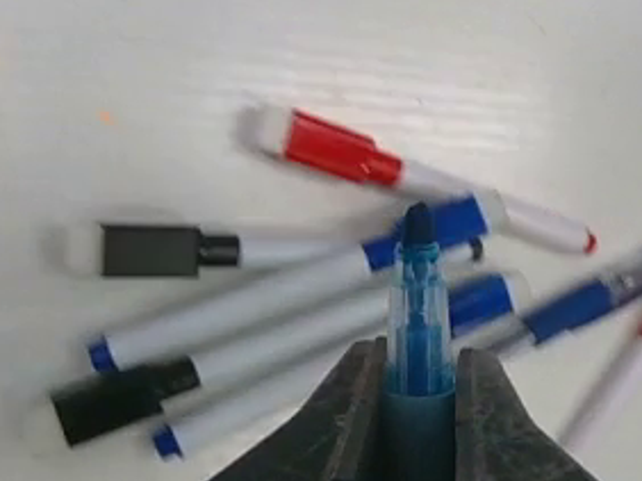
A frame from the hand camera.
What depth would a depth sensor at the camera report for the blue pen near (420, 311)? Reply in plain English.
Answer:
Looks like 124 mm.
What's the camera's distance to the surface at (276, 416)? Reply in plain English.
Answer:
It's roughly 243 mm from the lens.
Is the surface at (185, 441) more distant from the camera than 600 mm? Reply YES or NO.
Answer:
NO
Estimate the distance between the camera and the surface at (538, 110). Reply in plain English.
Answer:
Looks like 265 mm.
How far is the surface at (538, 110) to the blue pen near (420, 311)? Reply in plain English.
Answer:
Straight line: 157 mm.
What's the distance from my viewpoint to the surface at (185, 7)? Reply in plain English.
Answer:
Roughly 229 mm from the viewpoint.
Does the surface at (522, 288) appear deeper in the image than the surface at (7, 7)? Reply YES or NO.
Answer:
YES
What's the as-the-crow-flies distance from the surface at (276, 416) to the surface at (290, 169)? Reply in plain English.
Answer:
About 66 mm.
